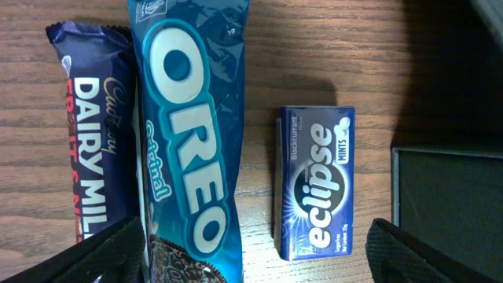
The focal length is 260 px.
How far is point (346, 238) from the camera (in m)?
0.129
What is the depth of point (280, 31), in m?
0.141
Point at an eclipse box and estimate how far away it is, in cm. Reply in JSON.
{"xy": [315, 128], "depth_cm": 12.3}
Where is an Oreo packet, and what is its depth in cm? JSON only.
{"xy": [187, 31], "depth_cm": 9.7}
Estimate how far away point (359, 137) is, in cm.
15.2
